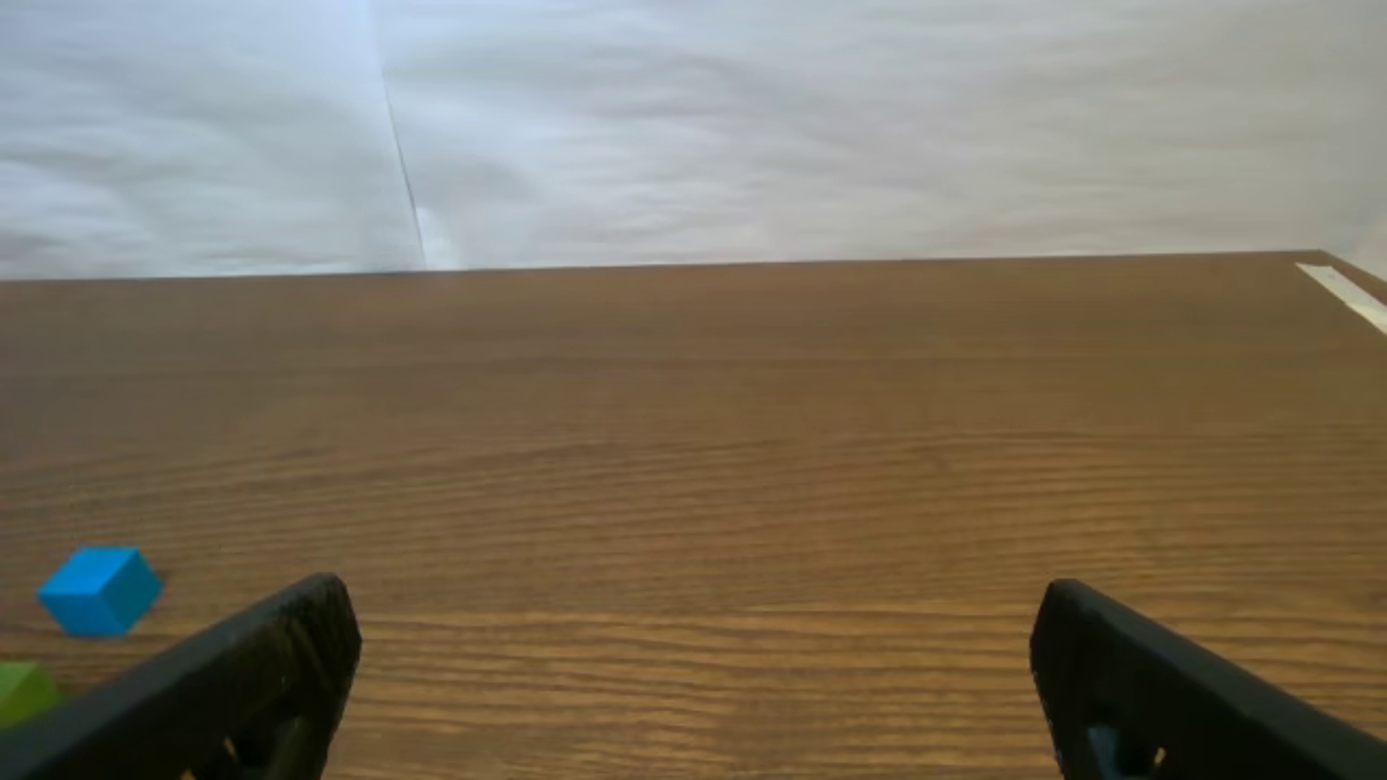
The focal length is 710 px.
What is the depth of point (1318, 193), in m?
0.606
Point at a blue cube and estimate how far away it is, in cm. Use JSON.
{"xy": [98, 586], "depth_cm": 29.7}
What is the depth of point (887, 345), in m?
0.503
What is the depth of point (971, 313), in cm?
54.2
